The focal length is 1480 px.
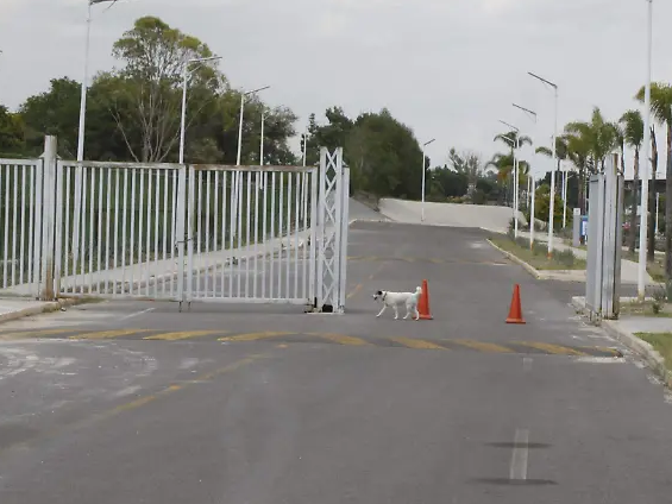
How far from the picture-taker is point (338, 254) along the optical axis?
92.1ft

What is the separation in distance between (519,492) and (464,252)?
59.9 metres

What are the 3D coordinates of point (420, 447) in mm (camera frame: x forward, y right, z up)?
(12286, 703, -1631)

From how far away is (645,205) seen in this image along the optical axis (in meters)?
37.7

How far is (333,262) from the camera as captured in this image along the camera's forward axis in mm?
28774

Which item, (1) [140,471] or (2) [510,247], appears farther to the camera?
(2) [510,247]

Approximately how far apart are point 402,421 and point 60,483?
4.35 m

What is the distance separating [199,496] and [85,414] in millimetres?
4166

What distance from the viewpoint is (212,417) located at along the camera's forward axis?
45.2ft

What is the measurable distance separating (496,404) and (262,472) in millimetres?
4896

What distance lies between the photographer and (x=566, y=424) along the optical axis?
1395 cm

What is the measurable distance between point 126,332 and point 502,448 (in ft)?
39.1

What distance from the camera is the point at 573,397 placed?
53.2ft

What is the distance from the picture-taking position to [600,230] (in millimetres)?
27973

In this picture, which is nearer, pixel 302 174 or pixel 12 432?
pixel 12 432

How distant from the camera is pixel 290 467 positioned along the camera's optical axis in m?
11.1

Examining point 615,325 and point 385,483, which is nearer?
point 385,483

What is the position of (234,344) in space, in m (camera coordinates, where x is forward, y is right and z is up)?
(21.63, -1.47, -1.34)

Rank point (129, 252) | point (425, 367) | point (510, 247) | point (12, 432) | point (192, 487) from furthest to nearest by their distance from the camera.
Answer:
point (510, 247) > point (129, 252) > point (425, 367) > point (12, 432) > point (192, 487)

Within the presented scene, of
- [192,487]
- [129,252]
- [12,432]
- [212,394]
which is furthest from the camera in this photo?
[129,252]

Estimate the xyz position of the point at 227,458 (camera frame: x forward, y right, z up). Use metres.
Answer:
(11.53, -0.84, -1.61)

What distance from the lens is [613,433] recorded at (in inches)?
532

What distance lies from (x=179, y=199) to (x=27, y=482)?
17664 millimetres
